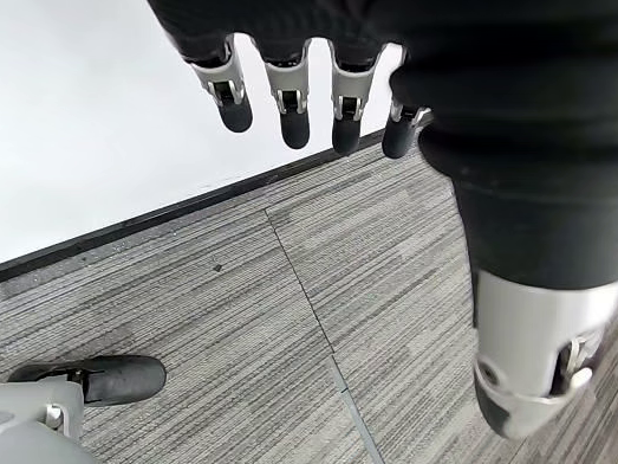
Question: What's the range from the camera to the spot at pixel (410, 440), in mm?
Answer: 754 mm.

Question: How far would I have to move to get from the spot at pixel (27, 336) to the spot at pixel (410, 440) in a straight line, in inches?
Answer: 27.6 in.

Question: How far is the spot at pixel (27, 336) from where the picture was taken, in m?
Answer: 0.516 m.

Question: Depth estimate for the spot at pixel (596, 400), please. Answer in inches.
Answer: 44.4 in.

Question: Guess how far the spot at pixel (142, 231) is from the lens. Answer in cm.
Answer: 60.4 cm.

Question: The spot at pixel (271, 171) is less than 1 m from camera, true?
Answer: Yes.

